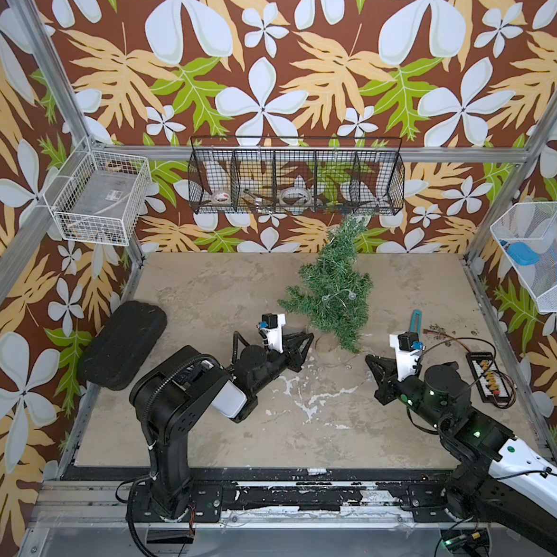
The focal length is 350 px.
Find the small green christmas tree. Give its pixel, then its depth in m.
(333, 297), 0.784 m
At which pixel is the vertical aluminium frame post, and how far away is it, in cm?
(523, 168), 97.7 cm
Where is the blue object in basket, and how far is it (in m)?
(521, 252), 0.881 m
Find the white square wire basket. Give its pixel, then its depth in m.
(100, 196), 0.875 m
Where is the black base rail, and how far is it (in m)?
(394, 494), 0.772 m
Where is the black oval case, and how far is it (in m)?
(116, 354), 0.911 m
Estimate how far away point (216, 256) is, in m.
1.25
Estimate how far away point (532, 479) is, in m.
0.50
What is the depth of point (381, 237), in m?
1.21
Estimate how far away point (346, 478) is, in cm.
80.9
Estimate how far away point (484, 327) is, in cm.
105.7
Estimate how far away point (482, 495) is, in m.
0.63
